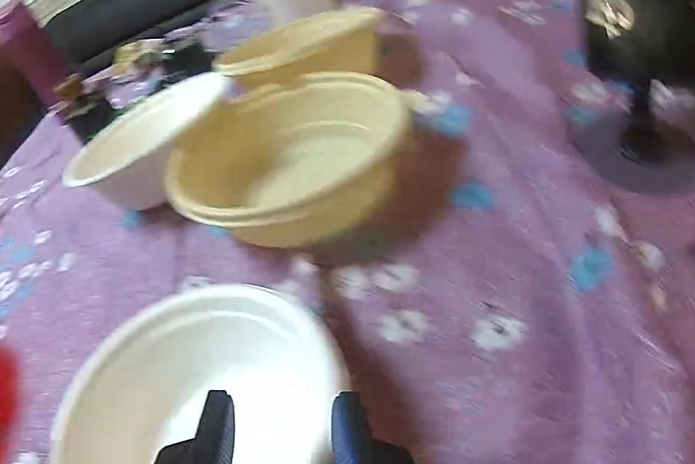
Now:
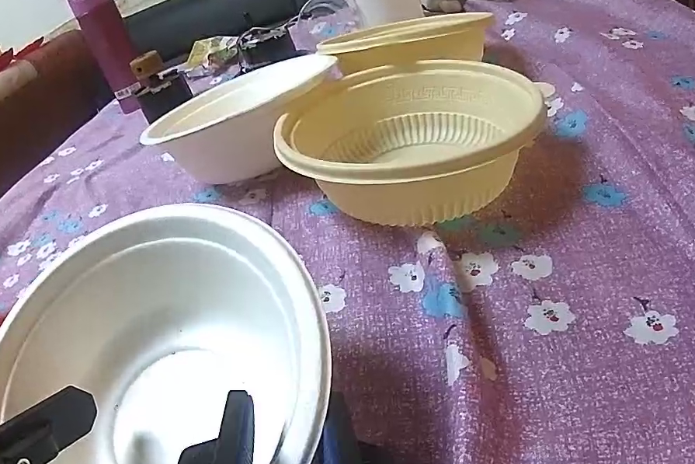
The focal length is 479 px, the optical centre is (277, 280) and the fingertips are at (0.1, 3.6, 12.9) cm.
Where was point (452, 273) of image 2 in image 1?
[320, 290]
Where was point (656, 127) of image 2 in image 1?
[533, 119]
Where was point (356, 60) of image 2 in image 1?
[248, 79]
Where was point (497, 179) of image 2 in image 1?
[363, 199]
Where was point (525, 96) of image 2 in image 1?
[396, 112]
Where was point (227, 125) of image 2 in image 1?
[130, 168]
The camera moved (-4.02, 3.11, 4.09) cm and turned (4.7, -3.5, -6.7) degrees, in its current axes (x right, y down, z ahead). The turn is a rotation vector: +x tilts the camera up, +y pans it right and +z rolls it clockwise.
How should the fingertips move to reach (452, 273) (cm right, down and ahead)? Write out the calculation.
Match in image 1: (320, 290)
Lens distortion: too large to triangulate
Estimated depth ≈ 18.9 cm
Right of the camera ≈ 7.2 cm
Down from the camera ≈ -0.3 cm
From the fingertips = (right, down, depth) − fingertips = (7.2, -0.3, 18.9) − (0.1, 3.6, 12.9) = (7.1, -3.9, 6.0) cm
Between the fingers? no
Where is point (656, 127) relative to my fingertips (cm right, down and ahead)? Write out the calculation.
Match in image 1: (533, 119)
Lens distortion: too large to triangulate
Estimated depth ≈ 19.7 cm
Right of the camera ≈ 21.5 cm
Down from the camera ≈ -8.6 cm
From the fingertips = (right, down, depth) − fingertips = (21.5, -8.6, 19.7) − (0.1, 3.6, 12.9) = (21.4, -12.2, 6.8) cm
Between the fingers? no
